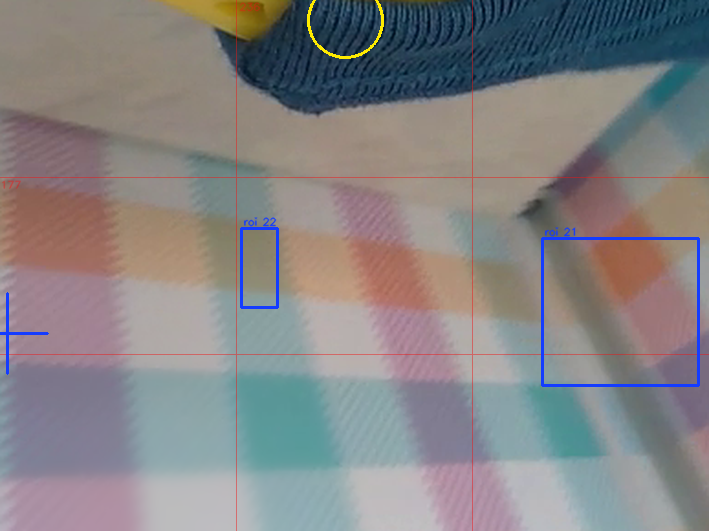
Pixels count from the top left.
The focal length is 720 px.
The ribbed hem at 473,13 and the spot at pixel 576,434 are 77.0 cm apart.
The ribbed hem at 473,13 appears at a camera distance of 7.9 cm.
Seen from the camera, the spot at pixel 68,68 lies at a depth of 61.3 cm.
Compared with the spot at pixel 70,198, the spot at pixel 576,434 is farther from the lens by 16.7 cm.
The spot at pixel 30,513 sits 44.7 cm from the camera.
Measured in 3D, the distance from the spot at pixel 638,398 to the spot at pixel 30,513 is 67.7 cm.
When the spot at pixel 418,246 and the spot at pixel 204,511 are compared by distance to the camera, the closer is the spot at pixel 204,511.
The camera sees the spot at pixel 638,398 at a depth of 85.5 cm.
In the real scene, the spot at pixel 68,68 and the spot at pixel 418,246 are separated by 42.3 cm, point to point.
